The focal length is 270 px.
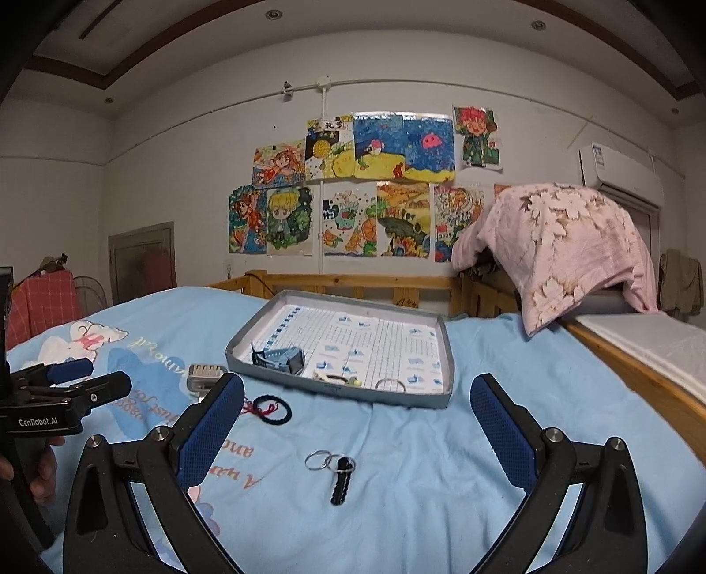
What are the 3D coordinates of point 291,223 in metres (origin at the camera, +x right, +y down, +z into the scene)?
(-0.328, -0.383, 1.331)

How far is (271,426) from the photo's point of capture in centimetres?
29.5

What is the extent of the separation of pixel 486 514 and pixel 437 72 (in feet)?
5.604

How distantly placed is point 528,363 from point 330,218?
3.719ft

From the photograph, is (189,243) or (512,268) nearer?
(512,268)

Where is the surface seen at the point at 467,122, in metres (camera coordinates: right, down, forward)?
(0.579, -0.906, 1.097)

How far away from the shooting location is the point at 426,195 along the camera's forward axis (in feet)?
3.980

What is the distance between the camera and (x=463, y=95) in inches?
41.86

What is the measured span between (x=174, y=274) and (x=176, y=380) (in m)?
1.524

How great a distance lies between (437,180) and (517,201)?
66.7cm

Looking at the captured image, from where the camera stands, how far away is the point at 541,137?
3.407 ft

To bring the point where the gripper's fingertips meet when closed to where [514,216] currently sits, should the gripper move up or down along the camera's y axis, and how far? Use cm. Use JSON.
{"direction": "up", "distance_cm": 24.8}

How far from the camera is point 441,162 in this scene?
1167 millimetres

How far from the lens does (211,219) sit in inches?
54.77

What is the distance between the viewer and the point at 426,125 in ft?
3.726

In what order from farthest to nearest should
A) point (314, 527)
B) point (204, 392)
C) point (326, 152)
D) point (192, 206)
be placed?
point (192, 206) → point (326, 152) → point (204, 392) → point (314, 527)

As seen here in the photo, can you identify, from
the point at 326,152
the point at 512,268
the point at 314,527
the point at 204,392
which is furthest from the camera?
the point at 326,152

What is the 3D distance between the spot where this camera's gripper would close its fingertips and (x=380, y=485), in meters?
0.161

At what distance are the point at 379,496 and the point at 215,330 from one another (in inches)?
16.05

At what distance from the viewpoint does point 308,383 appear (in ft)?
1.195

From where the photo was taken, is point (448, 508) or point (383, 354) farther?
point (383, 354)

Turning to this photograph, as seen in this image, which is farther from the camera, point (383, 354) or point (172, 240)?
point (172, 240)

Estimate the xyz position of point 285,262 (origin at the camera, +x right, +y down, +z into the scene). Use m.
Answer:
(-0.361, -0.182, 1.376)

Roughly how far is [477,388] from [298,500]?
20.0 centimetres

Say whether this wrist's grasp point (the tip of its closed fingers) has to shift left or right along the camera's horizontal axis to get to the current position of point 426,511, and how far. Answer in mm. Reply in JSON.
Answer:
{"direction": "right", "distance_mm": 59}

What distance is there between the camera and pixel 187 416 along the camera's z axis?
0.226 ft

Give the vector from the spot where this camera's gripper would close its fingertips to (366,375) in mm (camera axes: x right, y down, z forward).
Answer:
(17, 85, 282)
